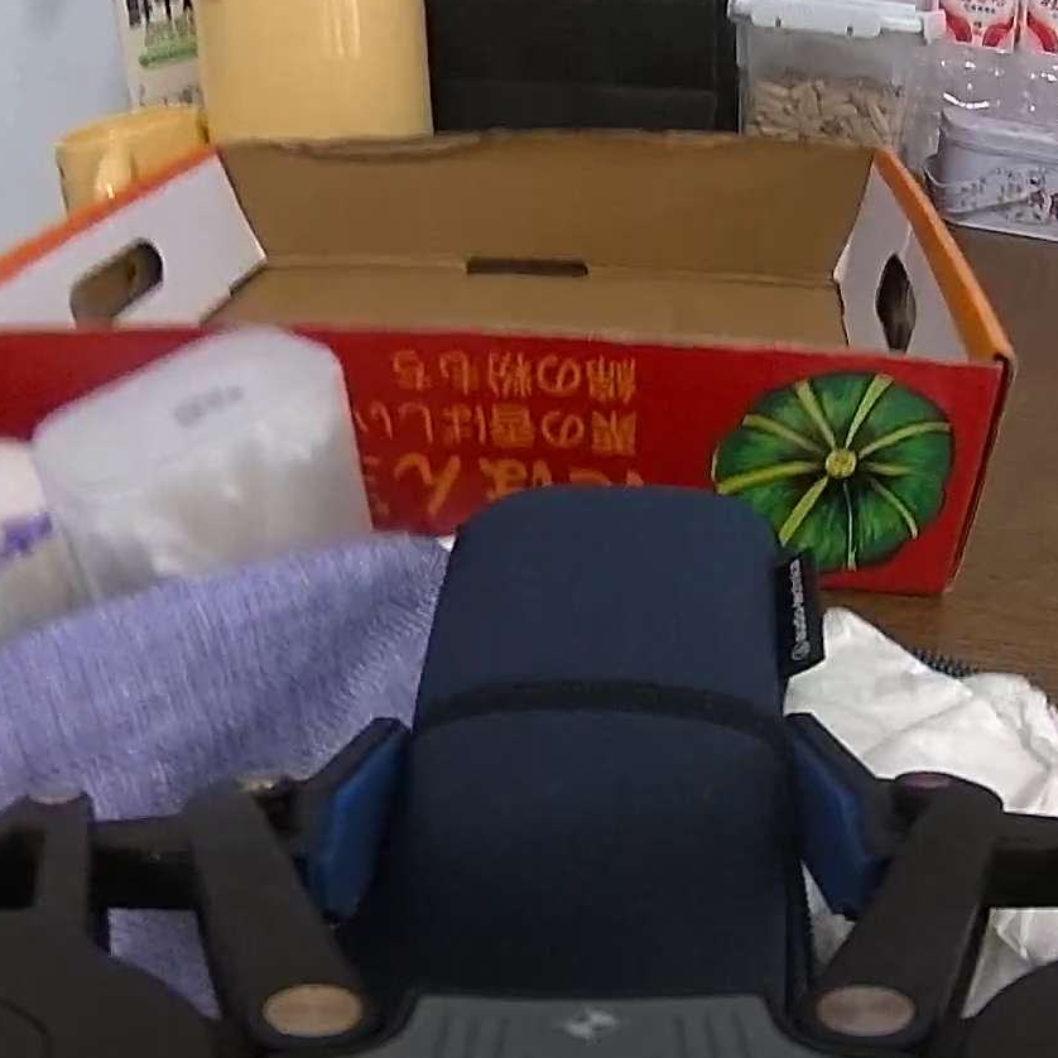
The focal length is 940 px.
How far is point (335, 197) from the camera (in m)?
0.429
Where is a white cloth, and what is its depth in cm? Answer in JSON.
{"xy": [904, 716], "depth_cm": 17.2}
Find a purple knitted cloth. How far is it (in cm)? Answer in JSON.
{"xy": [147, 698], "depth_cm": 14.4}
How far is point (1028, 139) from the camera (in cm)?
47.6
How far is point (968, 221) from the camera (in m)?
0.512
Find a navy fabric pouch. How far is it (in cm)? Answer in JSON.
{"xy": [588, 825], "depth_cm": 11.4}
